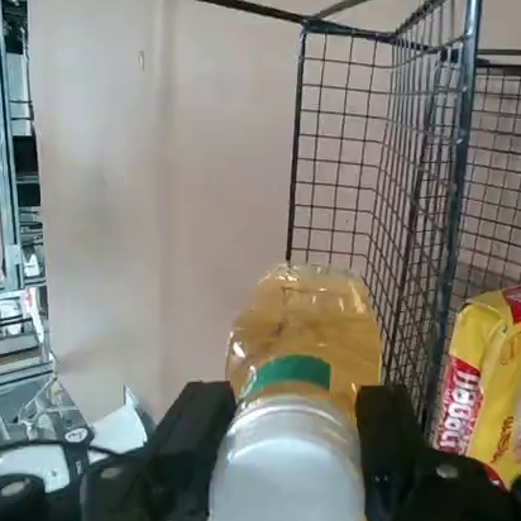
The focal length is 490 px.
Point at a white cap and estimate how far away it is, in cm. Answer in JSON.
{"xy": [288, 473], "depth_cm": 10.8}
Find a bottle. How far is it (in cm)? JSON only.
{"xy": [280, 505], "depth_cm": 11.0}
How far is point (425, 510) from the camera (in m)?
0.086
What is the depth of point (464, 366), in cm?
27.8
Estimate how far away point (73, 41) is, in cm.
98.4
